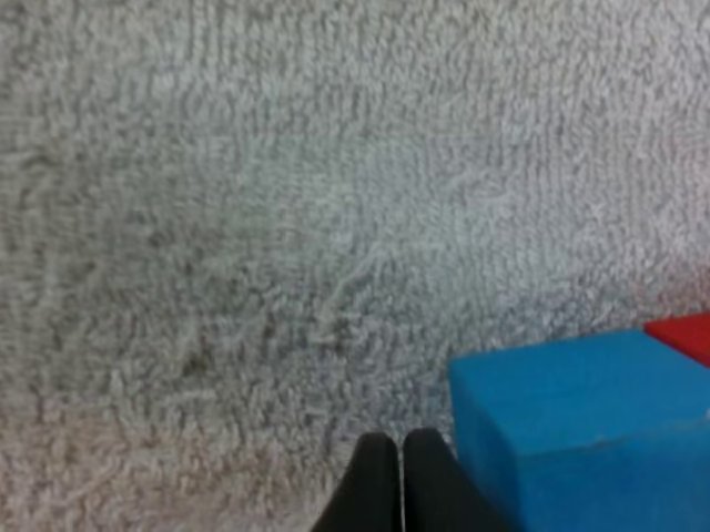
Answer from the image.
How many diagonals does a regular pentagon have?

A regular pentagon has five diagonals.

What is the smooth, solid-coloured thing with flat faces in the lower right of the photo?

It is a blue block.

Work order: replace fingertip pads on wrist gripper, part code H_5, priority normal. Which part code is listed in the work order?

H_5

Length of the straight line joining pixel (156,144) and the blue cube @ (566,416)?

A straight line from pixel (156,144) to the blue cube @ (566,416) would be 3.2 in long.

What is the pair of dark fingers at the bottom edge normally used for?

Gripping and picking up objects

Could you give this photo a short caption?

Gripper beside blocks on fuzzy fabric

